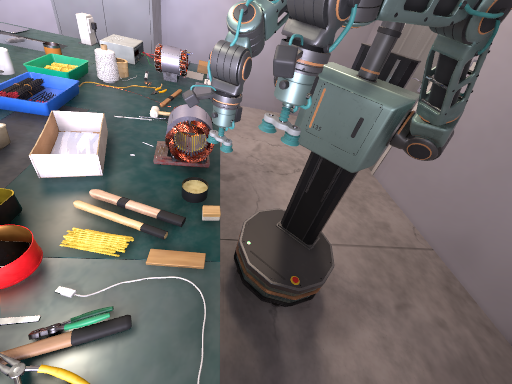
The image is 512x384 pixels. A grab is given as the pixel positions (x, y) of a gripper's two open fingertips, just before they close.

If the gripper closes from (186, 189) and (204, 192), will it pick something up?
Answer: No

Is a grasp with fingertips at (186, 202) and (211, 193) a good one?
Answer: Yes

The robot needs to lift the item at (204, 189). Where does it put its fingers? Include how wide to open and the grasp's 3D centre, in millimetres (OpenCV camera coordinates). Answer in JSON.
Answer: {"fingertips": [[180, 189], [209, 192]], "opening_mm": 90, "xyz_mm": [-192, -3, 741]}

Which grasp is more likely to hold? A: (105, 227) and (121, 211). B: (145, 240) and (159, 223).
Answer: A

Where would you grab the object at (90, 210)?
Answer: [[113, 227], [129, 215]]

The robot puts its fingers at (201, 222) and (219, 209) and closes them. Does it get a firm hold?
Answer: Yes

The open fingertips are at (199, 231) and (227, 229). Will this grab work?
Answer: No

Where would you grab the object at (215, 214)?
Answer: [[196, 214], [225, 217]]

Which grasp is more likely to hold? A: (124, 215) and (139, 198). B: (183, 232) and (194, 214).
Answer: A

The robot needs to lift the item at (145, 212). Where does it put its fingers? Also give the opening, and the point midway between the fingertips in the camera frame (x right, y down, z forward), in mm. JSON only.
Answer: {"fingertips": [[130, 215], [141, 202]], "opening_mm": 53, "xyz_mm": [-327, 46, 638]}

